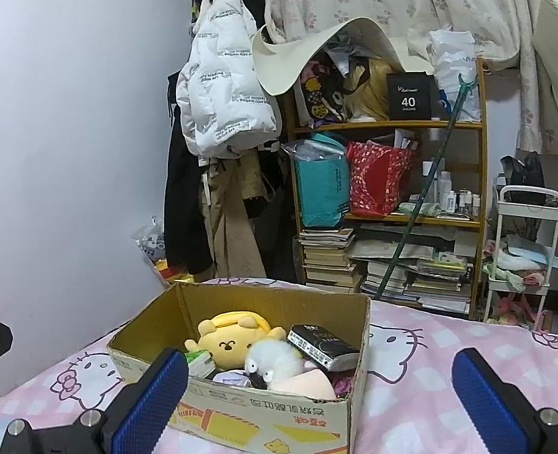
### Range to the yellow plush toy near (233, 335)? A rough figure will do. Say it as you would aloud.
Thirteen inches

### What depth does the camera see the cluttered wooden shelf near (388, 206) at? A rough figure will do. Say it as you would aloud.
Forty inches

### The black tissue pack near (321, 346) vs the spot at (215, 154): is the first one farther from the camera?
No

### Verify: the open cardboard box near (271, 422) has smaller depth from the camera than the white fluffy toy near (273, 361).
Yes

